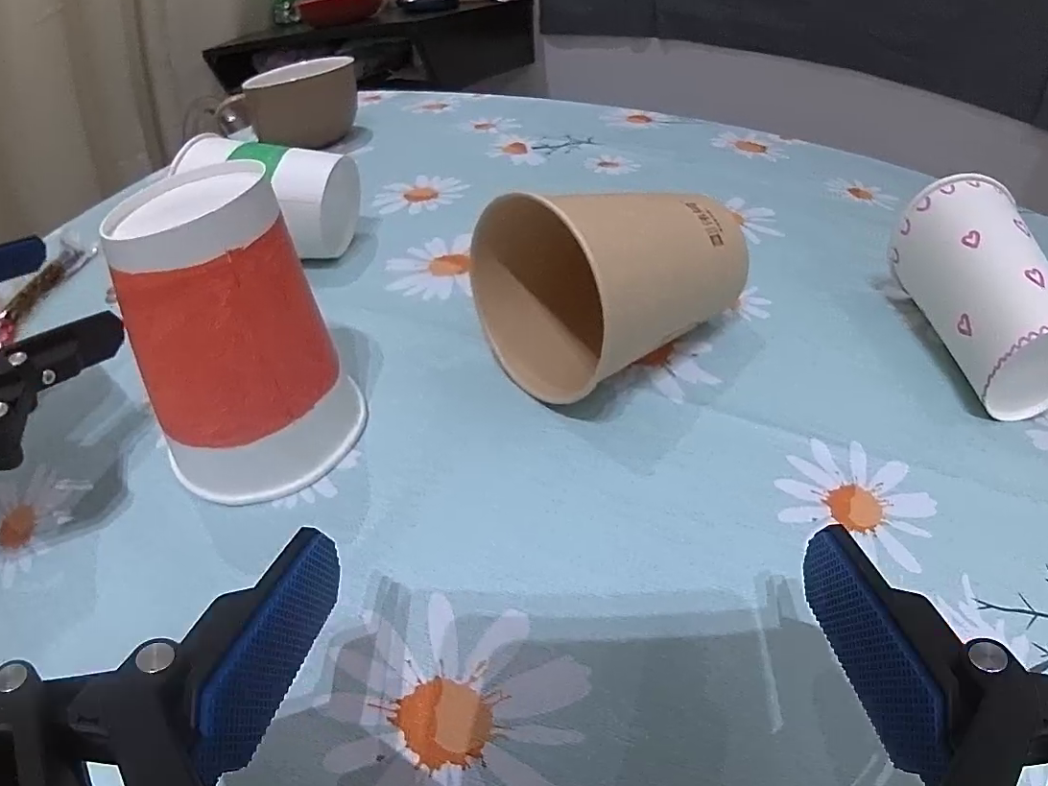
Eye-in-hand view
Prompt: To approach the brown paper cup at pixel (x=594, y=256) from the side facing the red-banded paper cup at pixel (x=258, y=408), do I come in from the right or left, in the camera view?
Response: left

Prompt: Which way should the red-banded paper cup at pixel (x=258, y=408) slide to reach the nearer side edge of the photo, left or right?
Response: left

